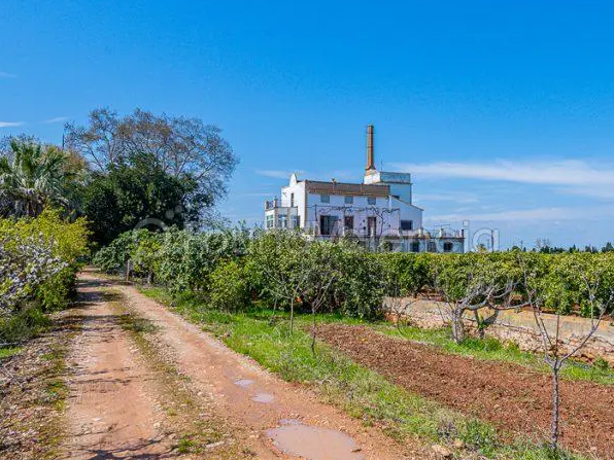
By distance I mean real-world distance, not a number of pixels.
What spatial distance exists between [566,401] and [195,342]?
26.1 ft

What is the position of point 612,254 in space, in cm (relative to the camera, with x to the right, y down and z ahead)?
(884, 72, 1378)

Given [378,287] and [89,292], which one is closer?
[378,287]

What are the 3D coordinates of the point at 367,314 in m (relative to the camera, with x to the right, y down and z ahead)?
(2.13, 2.99, 16.83)

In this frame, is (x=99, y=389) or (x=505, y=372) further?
(x=505, y=372)

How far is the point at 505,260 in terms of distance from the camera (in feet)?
52.1

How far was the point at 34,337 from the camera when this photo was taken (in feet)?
39.6

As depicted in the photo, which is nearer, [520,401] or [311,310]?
[520,401]

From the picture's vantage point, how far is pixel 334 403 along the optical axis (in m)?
7.15

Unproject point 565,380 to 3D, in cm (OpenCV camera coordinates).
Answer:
(482, 281, 887)

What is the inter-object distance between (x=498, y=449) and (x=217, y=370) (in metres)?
5.28

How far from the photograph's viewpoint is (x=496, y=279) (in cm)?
1396

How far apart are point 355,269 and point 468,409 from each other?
33.1 feet

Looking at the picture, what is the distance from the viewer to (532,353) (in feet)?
38.8

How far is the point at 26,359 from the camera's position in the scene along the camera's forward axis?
9693 mm

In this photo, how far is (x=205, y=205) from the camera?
37641mm

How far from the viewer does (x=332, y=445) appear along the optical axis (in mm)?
5760

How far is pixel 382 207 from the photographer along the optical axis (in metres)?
49.8

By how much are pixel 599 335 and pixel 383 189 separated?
40258mm

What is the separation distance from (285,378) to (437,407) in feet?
8.90

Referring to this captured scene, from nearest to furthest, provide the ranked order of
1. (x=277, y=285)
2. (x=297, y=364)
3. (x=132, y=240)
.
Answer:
(x=297, y=364) < (x=277, y=285) < (x=132, y=240)

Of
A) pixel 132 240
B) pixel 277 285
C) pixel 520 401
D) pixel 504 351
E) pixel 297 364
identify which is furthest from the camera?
pixel 132 240

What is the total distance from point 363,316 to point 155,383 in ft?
31.7
